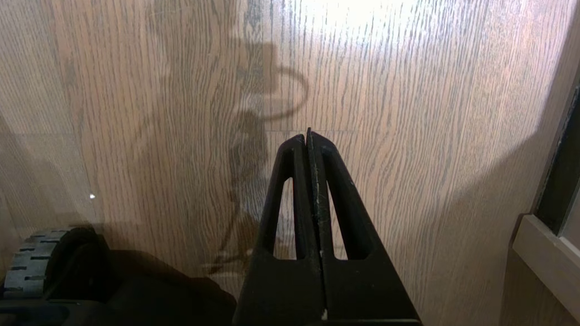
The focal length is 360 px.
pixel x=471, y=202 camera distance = 52.8 centimeters
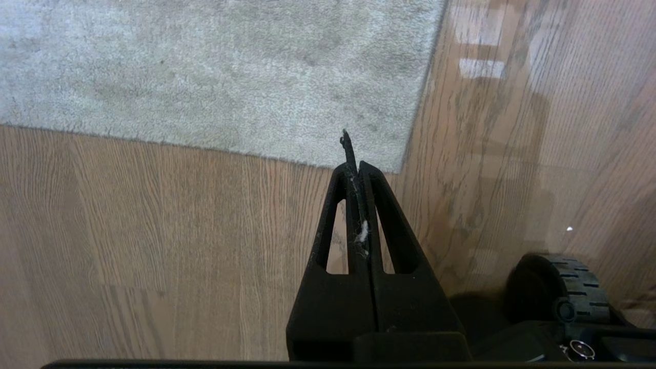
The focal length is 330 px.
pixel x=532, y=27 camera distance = 40.1 centimeters
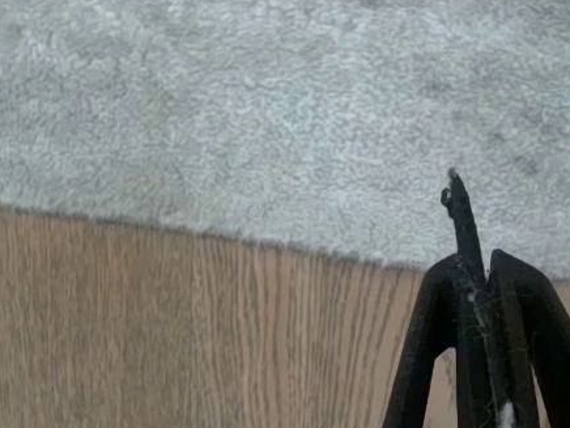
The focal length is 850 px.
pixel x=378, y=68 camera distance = 43.7 centimeters
